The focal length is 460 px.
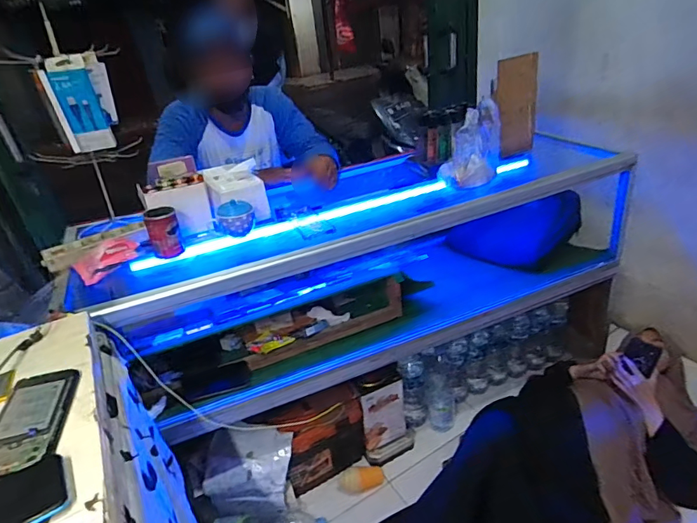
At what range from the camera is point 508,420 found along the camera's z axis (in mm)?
1248

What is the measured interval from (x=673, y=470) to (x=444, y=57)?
160.6cm

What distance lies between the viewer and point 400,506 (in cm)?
133.7

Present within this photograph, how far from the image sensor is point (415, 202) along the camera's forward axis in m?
1.140

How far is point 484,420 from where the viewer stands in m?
1.226

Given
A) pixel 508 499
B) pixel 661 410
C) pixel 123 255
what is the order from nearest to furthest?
pixel 123 255, pixel 508 499, pixel 661 410

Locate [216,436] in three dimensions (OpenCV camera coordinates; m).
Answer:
(-0.371, 0.494, 1.282)

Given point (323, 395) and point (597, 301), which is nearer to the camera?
point (323, 395)

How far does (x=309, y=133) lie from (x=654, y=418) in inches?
53.09

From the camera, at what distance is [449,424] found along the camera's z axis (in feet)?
5.090

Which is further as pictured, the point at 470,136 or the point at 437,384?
the point at 437,384

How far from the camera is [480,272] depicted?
1600 mm

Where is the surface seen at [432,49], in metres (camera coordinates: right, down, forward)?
(0.357, -0.902, 1.935)

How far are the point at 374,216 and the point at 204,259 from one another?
41.6 centimetres

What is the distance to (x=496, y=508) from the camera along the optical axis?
3.711 ft

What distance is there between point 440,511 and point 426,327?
0.509 metres

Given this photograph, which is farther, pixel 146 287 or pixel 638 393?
pixel 638 393

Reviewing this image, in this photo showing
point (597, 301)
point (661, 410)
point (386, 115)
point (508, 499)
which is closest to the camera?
point (508, 499)

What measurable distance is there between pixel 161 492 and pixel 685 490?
1.305m

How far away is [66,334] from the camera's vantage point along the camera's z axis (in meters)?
0.715

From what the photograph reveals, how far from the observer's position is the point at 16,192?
1.193 m

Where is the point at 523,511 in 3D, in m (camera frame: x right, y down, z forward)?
(0.439, 0.626, 1.142)

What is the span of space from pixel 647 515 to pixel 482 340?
0.660m
